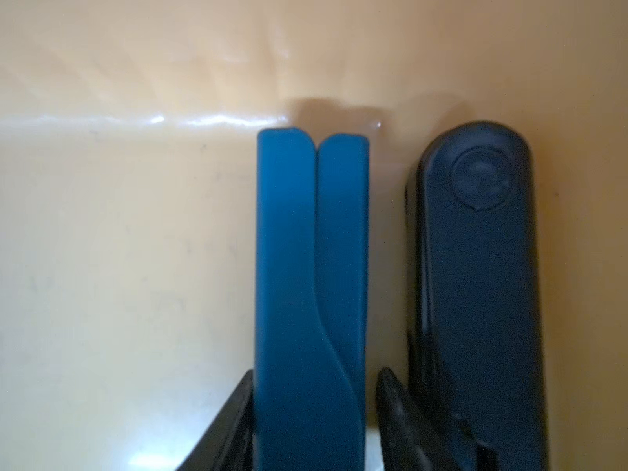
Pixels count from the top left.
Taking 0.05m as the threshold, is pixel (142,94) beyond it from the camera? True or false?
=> true
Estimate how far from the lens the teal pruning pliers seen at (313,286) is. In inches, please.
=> 2.8in
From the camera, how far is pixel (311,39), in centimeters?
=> 7.0cm
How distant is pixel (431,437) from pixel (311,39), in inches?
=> 3.9in
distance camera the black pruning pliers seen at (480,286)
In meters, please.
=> 0.070m
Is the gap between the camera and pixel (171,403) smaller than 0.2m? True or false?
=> true
